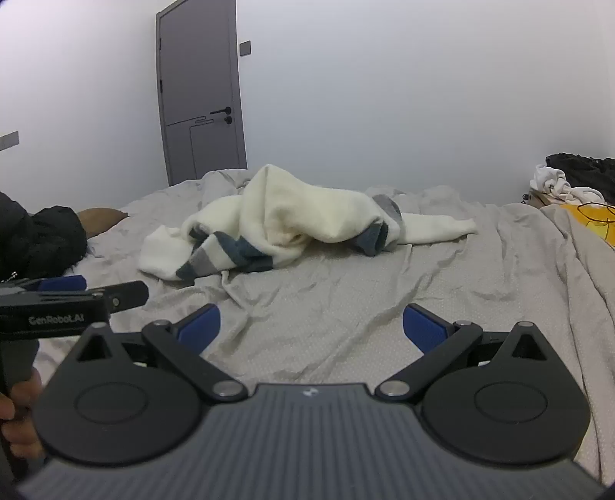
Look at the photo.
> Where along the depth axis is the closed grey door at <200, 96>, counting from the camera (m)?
Somewhere near 1.699 meters.
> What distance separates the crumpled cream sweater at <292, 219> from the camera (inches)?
21.1 inches.
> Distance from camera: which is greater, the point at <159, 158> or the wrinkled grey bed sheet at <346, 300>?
It's the point at <159, 158>.
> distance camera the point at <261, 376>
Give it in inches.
Around 11.3 inches.
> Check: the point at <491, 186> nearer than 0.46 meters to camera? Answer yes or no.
No.
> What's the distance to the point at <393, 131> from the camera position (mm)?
1254 millimeters or so.
